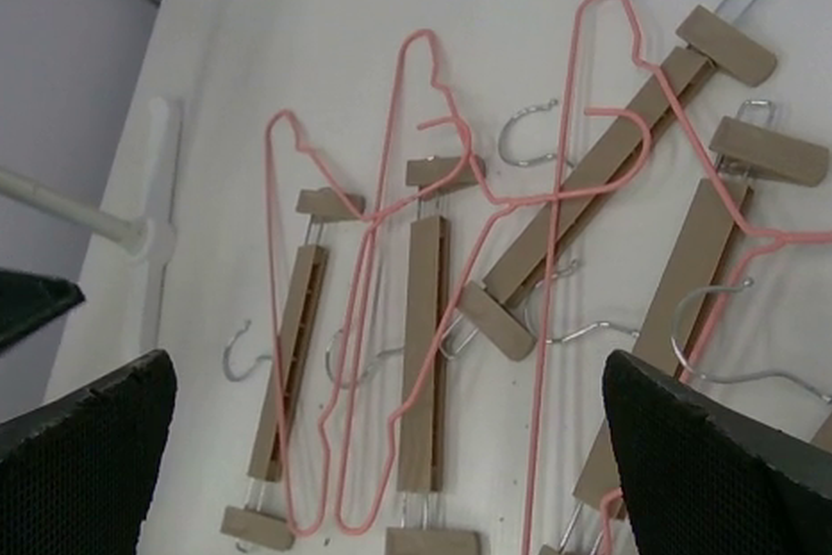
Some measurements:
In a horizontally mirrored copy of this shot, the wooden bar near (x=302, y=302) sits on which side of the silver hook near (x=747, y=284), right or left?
Right
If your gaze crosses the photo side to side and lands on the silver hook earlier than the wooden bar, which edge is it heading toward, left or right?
Left
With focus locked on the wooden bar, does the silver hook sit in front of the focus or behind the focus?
In front of the focus
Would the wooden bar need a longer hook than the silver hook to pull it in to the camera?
Yes
